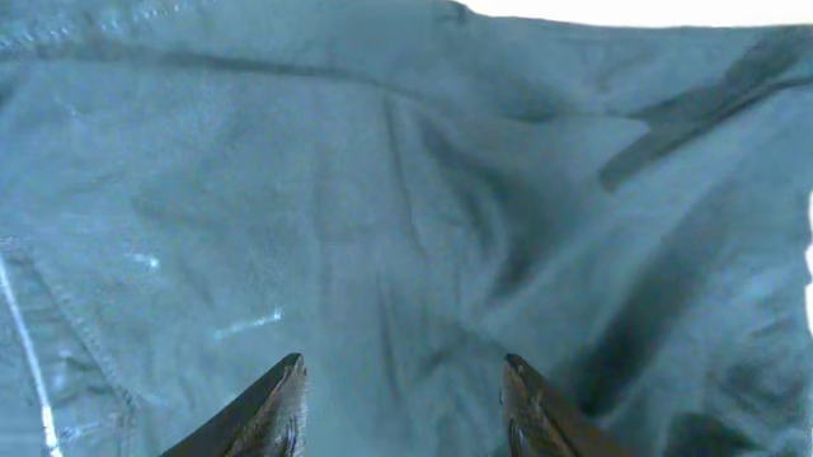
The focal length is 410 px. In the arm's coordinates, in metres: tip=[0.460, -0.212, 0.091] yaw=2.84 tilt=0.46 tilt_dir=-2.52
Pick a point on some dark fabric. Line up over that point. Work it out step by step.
Dark fabric: at (399, 188)
Spot straight below the gripper: (342, 282)
Error right in the picture ≈ 0.026 m
Error up in the picture ≈ 0.044 m
Picture right, in the arm's axes = (cos(yaw), sin(yaw)) = (cos(2.84), sin(2.84)) = (-0.955, 0.297)
Picture up, in the arm's axes = (-sin(yaw), cos(yaw)) = (-0.297, -0.955)
Move = error right × picture right + error up × picture up = 0.026 × (-0.955, 0.297) + 0.044 × (-0.297, -0.955) = (-0.038, -0.034) m
Goal = tip + move = (0.460, -0.212) + (-0.038, -0.034) = (0.422, -0.246) m
Length of the move = √((-0.038)² + (-0.034)²) = 0.051 m
Lined up before the move (within 0.02 m)? 0.051 ≥ 0.02, so no
